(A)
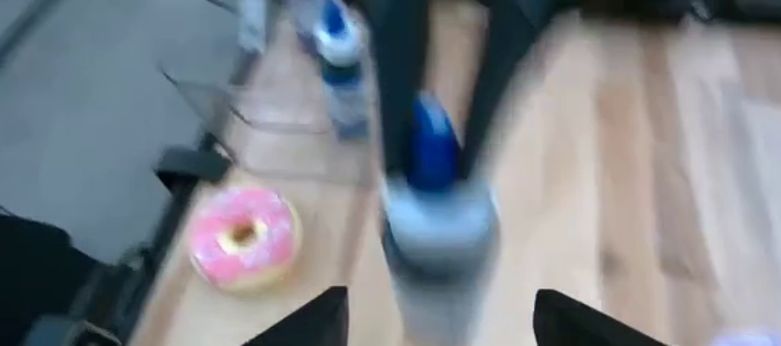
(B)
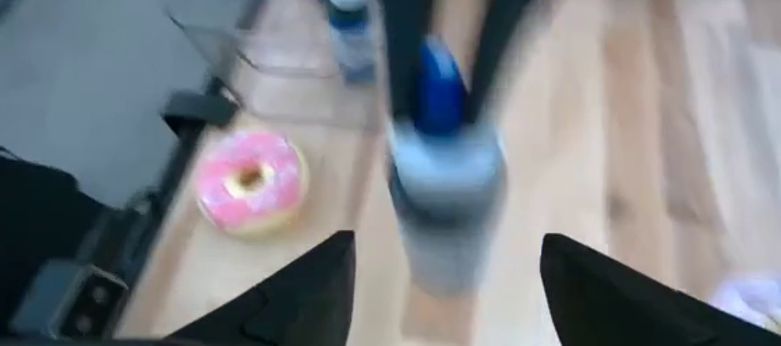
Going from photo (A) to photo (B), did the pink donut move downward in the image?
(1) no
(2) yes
1

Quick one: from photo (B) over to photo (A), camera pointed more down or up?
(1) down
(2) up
2

